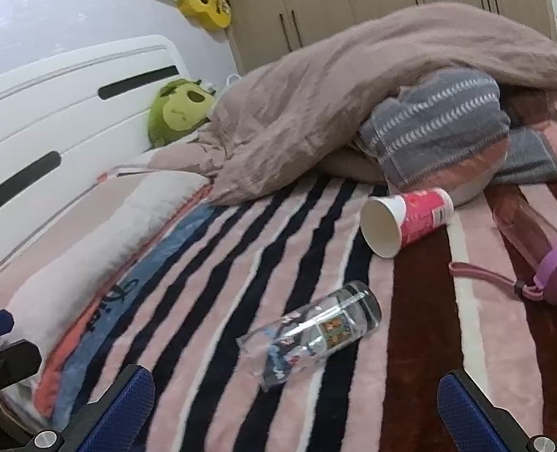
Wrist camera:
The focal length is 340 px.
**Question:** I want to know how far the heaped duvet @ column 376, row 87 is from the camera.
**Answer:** 57 cm.

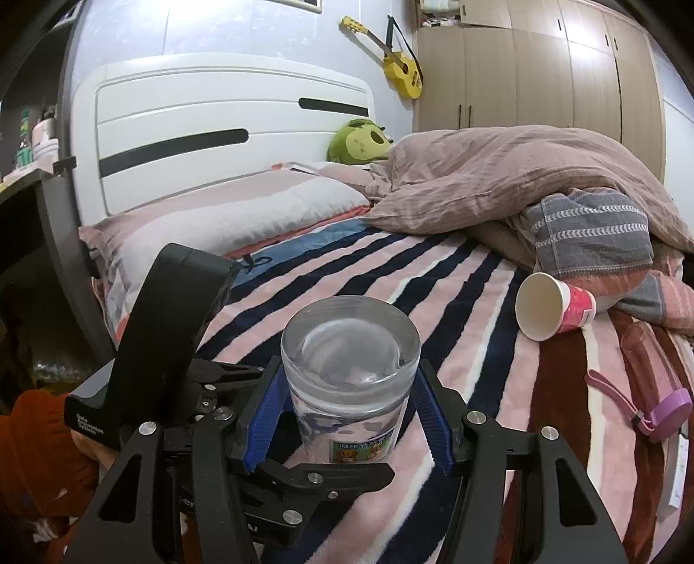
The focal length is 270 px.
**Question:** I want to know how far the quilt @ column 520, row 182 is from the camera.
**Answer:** 40 cm.

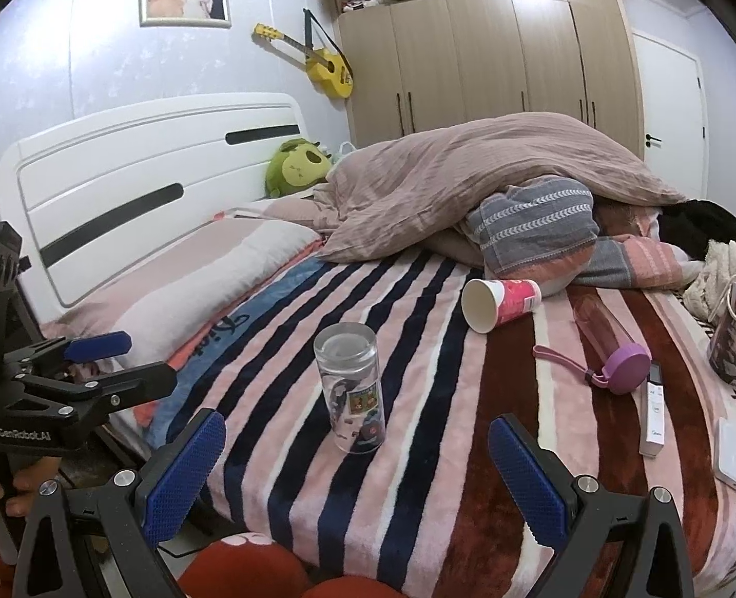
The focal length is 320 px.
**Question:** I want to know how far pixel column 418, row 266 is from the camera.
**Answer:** 74 cm.

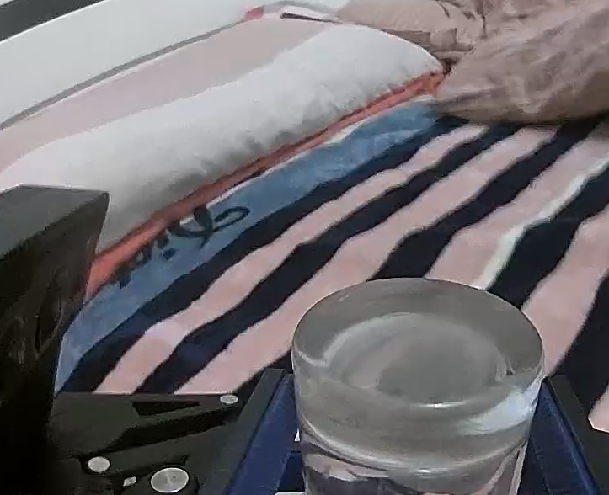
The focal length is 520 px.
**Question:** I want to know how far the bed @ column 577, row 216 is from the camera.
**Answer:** 35 cm.

